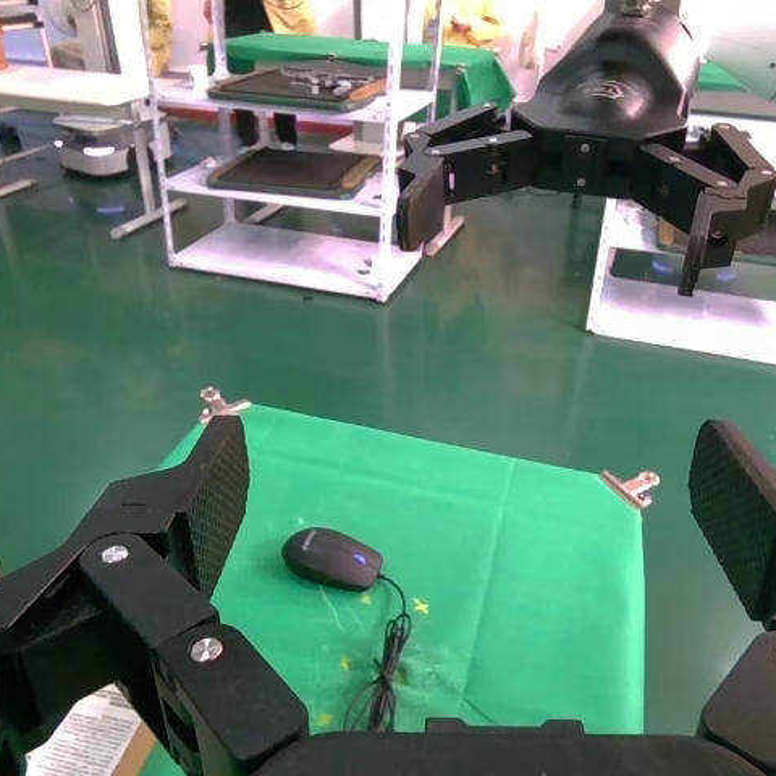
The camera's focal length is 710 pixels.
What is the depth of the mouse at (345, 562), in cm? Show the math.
Physical size ≈ 10.1 cm
Edges: (286, 543), (379, 574)
Size in the image = √((379 − 286)² + (574 − 543)²) = 98 px
Distance = focal length × physical size / size in the image = 710 × 10.1 / 98 = 73.2 cm
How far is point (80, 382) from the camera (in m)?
2.15
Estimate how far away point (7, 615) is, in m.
0.09
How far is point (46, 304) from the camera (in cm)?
254.9
